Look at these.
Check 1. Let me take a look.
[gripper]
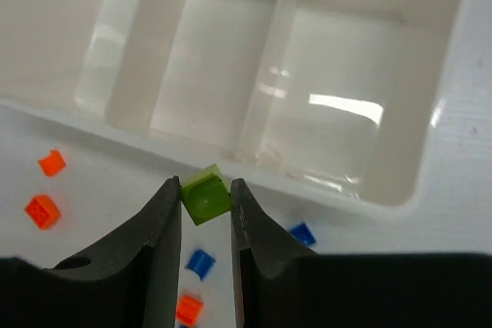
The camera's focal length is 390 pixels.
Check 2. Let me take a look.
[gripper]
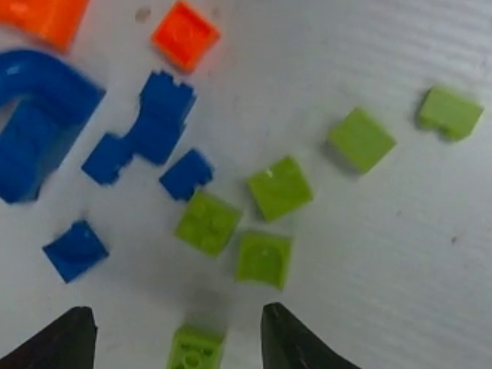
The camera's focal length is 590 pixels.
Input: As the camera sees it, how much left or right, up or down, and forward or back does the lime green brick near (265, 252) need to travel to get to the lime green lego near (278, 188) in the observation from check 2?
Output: 0.004 meters right; 0.020 meters up; 0.003 meters back.
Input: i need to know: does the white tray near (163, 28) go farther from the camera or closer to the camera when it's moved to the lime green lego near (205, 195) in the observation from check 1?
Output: Closer.
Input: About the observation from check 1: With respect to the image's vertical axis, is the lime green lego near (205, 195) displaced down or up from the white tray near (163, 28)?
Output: Down.
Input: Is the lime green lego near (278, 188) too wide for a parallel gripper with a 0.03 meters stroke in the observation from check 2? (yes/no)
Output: No.
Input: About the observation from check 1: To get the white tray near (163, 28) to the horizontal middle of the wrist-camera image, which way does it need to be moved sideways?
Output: Right.
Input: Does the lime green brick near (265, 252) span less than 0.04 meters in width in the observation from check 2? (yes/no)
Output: Yes.
